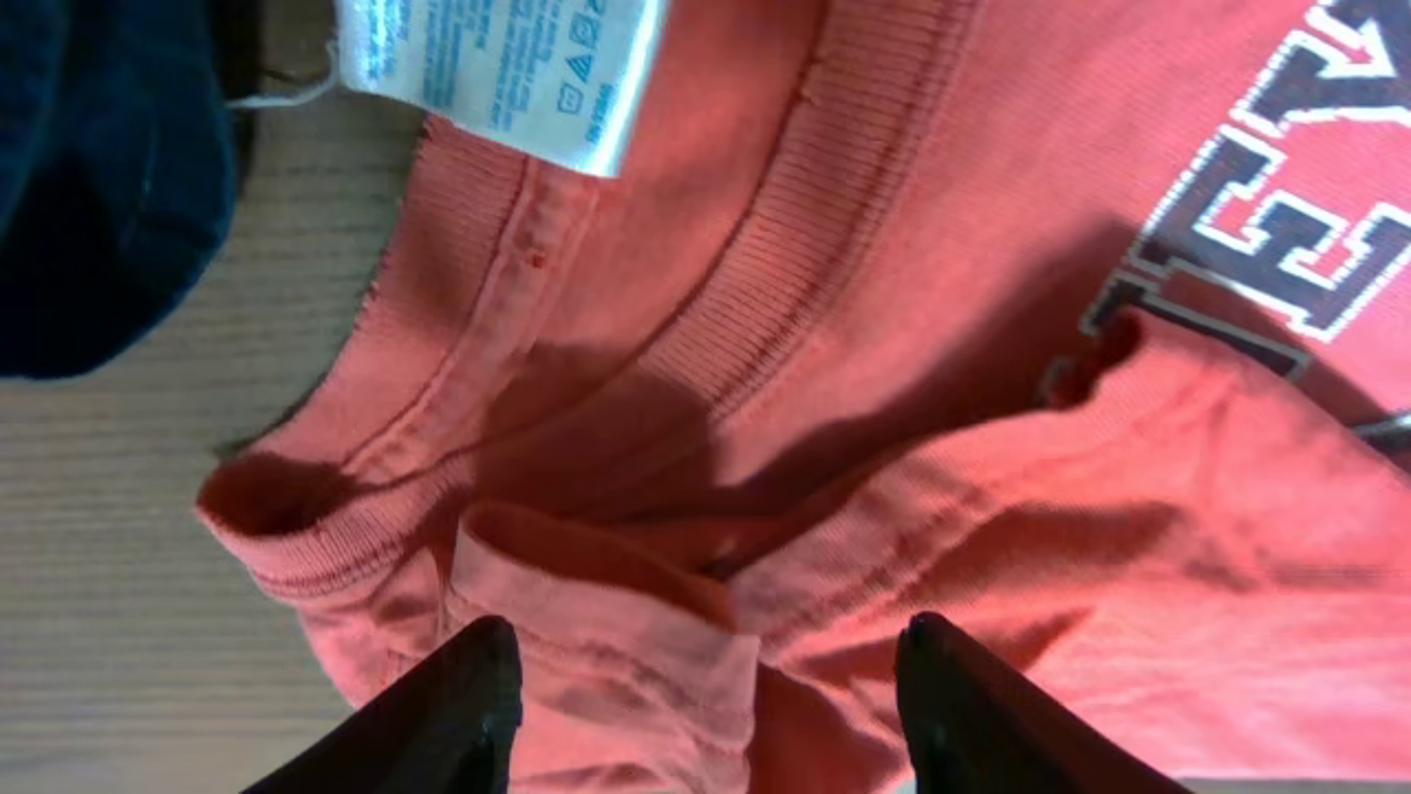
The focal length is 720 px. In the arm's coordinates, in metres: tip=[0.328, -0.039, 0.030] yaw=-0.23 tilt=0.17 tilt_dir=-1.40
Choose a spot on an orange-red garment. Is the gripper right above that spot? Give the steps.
Orange-red garment: pixel (677, 437)
Where the gripper would land: (690, 460)
Error right in the picture ≈ -0.002 m
Error up in the picture ≈ 0.006 m
Picture right, in the arm's axes = (cos(yaw), sin(yaw)) = (cos(-0.23), sin(-0.23)) = (0.974, -0.228)
Picture up, in the arm's axes = (-sin(yaw), cos(yaw)) = (0.228, 0.974)
Move = error right * picture right + error up * picture up = -0.002 * (0.974, -0.228) + 0.006 * (0.228, 0.974) = (-0.001, 0.006) m
Target = tip + move = (0.328, -0.039) + (-0.001, 0.006) = (0.327, -0.033) m
Length of the move = sqrt((-0.001)^2 + 0.006^2) = 0.006 m
Lined up (within 0.02 m)? 0.006 < 0.02, so yes
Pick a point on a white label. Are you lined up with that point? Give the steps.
White label: pixel (525, 67)
Where the gripper would land: (690, 460)
Error right in the picture ≈ -0.020 m
Error up in the picture ≈ 0.066 m
Picture right, in the arm's axes = (cos(yaw), sin(yaw)) = (cos(-0.23), sin(-0.23)) = (0.974, -0.228)
Picture up, in the arm's axes = (-sin(yaw), cos(yaw)) = (0.228, 0.974)
Move = error right * picture right + error up * picture up = -0.020 * (0.974, -0.228) + 0.066 * (0.228, 0.974) = (-0.004, 0.069) m
Target = tip + move = (0.328, -0.039) + (-0.004, 0.069) = (0.324, 0.030) m
Length of the move = sqrt((-0.004)^2 + 0.069^2) = 0.069 m
Lined up (within 0.02 m)? 0.069 >= 0.02, so no
